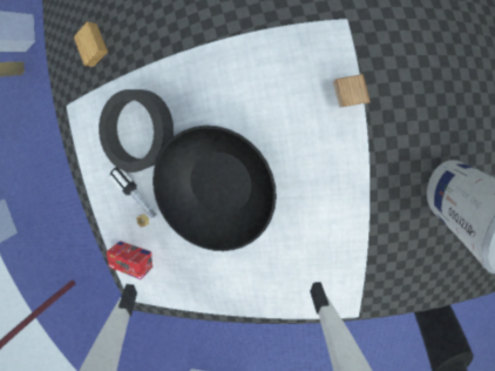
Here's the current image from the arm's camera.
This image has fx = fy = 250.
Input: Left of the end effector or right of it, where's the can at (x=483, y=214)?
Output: right
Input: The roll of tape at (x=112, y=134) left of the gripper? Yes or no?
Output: Yes
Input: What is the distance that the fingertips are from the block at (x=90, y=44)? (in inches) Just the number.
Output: 13.1
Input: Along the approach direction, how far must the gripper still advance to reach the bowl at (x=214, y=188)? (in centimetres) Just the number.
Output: 15.7
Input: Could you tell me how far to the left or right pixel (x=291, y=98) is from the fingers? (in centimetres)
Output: right 6.9
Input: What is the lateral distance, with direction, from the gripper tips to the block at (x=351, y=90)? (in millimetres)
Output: right 113
